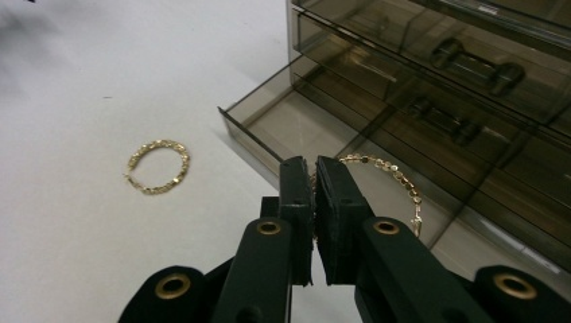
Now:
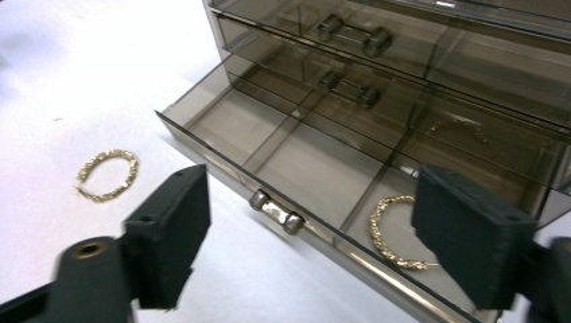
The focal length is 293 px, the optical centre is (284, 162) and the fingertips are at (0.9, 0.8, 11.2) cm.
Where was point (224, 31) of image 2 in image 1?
[301, 31]
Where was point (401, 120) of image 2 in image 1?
[497, 161]
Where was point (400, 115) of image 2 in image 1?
[498, 155]
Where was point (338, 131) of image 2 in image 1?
[411, 156]
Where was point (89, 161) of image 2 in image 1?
[140, 148]
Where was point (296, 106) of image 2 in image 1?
[368, 123]
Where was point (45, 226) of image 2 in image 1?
[92, 213]
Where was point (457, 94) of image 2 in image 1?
out of view
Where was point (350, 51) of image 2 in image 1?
[464, 83]
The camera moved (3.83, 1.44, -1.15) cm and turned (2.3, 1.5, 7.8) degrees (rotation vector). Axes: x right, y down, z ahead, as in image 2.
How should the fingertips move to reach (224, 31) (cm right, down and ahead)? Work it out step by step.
Same point in image 1: (301, 31)
Lens distortion: small
Corrected for the turn = (301, 31) rotated by (-2.3, -1.5, -7.8) degrees = (276, 44)
Disparity in x = 276 − 224 = 52 px
Pixels from centre = 276 − 284 = -8 px
Depth = (focal length × move right − pixels from centre × move ahead) ÷ disparity = (293 × 3.83 − (-8) × (-1.15)) ÷ 52 = (1122.19 − 9.2) ÷ 52 = 1112.99 ÷ 52 = 21.4 cm
Right of the camera = (x − centre x) × depth ÷ focal length = (224 − 284) × 21.4 ÷ 293 = -4.4 cm
Down from the camera = (y − centre y) × depth ÷ focal length = (31 − 162) × 21.4 ÷ 293 = -9.6 cm
From the fingertips = (right, down, depth) − fingertips = (-4.4, -9.6, 21.4) − (0.9, 0.8, 11.2) = (-5.3, -10.4, 10.2) cm
Would the fingertips close on that exact spot? no
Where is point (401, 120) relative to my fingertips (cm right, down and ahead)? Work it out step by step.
Same point in image 1: (497, 161)
Lens distortion: small
Corrected for the turn = (497, 161) rotated by (-2.3, -1.5, -7.8) degrees = (484, 145)
Disparity in x = 484 − 401 = 83 px
Pixels from centre = 484 − 284 = 200 px
Depth = (focal length × move right − pixels from centre × move ahead) ÷ disparity = (293 × 3.83 − 200 × (-1.15)) ÷ 83 = (1122.19 − (-230)) ÷ 83 = 1352.19 ÷ 83 = 16.3 cm
Right of the camera = (x − centre x) × depth ÷ focal length = (401 − 284) × 16.3 ÷ 293 = 6.5 cm
Down from the camera = (y − centre y) × depth ÷ focal length = (120 − 162) × 16.3 ÷ 293 = -2.3 cm
From the fingertips = (right, down, depth) − fingertips = (6.5, -2.3, 16.3) − (0.9, 0.8, 11.2) = (5.6, -3.1, 5.1) cm
Would the fingertips close on that exact spot? no
